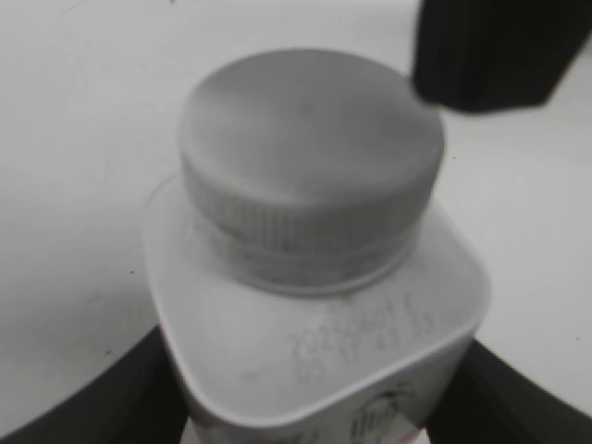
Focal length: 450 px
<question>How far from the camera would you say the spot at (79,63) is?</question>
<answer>25.5cm.</answer>
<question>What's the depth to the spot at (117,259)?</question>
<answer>17.4cm.</answer>
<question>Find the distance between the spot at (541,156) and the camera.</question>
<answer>20.9cm.</answer>
